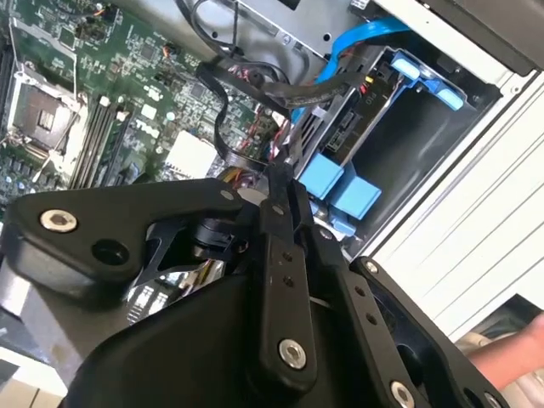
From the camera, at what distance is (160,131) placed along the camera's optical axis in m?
0.362

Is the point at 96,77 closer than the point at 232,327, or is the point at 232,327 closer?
the point at 232,327

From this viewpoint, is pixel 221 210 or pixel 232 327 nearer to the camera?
pixel 232 327

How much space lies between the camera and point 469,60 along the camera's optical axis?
0.173 metres

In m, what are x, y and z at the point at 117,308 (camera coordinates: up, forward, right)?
(-0.022, 0.070, -0.032)

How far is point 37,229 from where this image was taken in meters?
0.065

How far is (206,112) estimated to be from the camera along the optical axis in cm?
34.8

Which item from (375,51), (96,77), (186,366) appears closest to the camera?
(186,366)

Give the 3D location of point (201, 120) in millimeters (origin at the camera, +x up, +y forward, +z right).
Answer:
(86, 352, -72)

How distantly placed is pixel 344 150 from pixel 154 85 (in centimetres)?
22.4

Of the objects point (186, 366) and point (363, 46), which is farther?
point (363, 46)

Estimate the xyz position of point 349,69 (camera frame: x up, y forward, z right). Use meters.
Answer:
(0.089, 0.223, 0.053)

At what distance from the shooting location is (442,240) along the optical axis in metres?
0.411

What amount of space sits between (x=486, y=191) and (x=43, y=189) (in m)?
0.522

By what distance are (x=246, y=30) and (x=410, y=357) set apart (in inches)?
12.42

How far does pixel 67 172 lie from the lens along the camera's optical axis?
1.284 feet

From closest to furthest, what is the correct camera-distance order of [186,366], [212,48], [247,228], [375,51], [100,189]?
[186,366], [100,189], [247,228], [375,51], [212,48]

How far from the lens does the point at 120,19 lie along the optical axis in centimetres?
31.9

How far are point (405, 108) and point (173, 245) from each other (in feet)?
0.839

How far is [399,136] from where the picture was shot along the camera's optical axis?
278 mm

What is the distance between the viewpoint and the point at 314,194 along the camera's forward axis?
0.229m

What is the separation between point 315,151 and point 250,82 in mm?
147

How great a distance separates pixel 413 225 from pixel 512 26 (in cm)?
27.2
